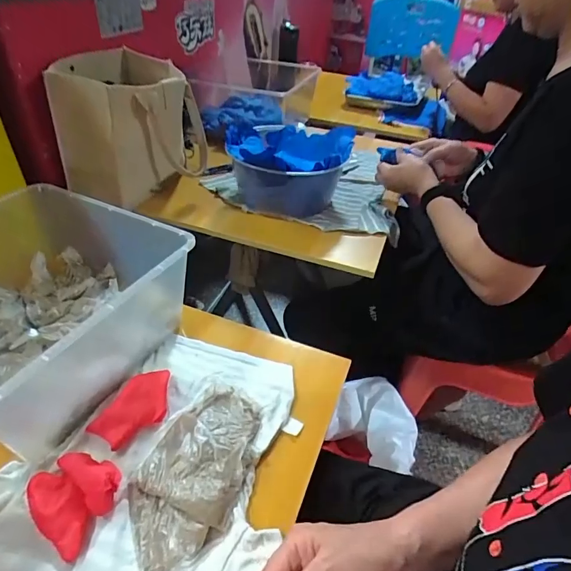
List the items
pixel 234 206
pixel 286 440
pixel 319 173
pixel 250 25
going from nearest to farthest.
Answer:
pixel 286 440
pixel 319 173
pixel 234 206
pixel 250 25

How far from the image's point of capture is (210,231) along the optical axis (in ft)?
2.334

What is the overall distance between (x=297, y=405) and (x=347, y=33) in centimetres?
220.4

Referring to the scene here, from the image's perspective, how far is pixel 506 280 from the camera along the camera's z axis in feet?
1.984

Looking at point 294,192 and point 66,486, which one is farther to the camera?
point 294,192

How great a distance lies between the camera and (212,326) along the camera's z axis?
587mm

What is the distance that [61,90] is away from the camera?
2.052 ft

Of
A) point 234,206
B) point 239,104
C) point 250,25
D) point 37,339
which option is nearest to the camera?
point 37,339

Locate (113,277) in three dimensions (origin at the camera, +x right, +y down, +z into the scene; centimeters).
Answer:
(-25.9, -1.2, 61.0)

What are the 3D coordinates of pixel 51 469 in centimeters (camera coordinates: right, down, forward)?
(-24.0, 18.8, 41.6)

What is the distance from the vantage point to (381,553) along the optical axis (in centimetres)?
31.2

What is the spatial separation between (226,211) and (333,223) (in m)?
0.201

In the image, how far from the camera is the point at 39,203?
0.610 meters

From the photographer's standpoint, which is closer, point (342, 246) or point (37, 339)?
point (37, 339)

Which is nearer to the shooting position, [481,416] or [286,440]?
[286,440]

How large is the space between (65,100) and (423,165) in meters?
0.612

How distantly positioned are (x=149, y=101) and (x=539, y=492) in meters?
0.676

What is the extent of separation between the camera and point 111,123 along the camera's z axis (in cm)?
65.7

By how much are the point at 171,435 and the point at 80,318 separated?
0.210 metres

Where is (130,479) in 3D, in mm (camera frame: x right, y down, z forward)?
(-156, 195, 407)

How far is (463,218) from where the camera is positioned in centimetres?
65.3

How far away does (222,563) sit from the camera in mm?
364

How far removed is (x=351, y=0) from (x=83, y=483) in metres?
2.467
